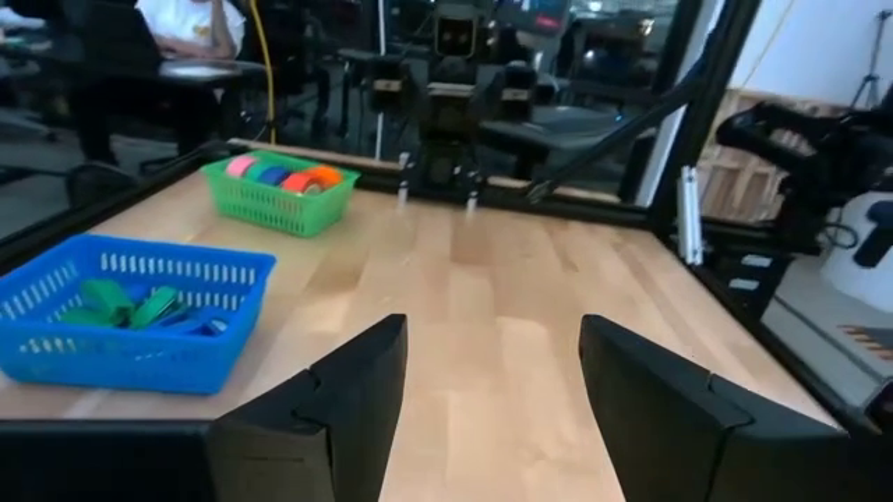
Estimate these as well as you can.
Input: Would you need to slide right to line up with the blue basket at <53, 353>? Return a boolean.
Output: false
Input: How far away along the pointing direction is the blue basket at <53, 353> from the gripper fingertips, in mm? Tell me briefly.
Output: The axial distance from the jaws to the blue basket at <53, 353> is 135 mm.
